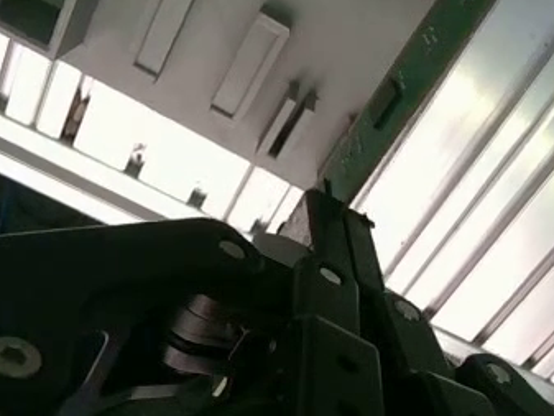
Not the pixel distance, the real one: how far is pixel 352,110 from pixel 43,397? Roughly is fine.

About 29 cm

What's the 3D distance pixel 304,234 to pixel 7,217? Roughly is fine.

About 132 cm

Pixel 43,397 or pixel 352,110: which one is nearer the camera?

Pixel 43,397

